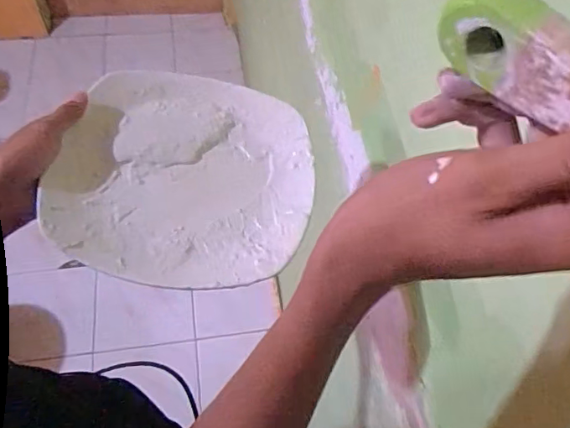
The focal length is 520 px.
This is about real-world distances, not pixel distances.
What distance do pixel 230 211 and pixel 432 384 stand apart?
0.282 metres

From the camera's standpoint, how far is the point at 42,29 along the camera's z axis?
236.3 cm

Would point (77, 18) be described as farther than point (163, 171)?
Yes

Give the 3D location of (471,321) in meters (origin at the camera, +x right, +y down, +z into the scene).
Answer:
(0.161, 0.093, 0.448)

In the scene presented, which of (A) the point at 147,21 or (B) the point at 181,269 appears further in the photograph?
(A) the point at 147,21

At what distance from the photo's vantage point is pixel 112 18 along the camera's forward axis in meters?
2.468

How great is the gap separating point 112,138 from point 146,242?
11.7 cm

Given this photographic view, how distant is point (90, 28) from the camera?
2467mm

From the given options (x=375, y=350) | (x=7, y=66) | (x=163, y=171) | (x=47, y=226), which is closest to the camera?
(x=47, y=226)

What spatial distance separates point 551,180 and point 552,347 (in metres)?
0.227

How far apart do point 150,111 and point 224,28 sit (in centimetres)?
210.2

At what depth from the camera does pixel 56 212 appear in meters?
0.430

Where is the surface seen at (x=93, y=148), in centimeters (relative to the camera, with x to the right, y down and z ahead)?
(-17.6, -6.0, 47.8)

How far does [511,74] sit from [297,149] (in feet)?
1.118

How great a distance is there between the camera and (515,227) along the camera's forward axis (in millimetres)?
172

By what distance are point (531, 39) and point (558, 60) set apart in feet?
0.035

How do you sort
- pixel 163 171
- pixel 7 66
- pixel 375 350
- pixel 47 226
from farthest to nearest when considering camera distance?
pixel 7 66, pixel 375 350, pixel 163 171, pixel 47 226

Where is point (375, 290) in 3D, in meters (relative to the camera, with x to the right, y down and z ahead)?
(0.043, 0.037, 0.250)

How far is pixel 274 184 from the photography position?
0.496 metres

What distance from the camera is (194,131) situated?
0.515 m

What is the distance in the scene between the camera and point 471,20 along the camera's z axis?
0.579ft

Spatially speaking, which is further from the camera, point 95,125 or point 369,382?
point 369,382

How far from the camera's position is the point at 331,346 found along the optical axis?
27.7 cm
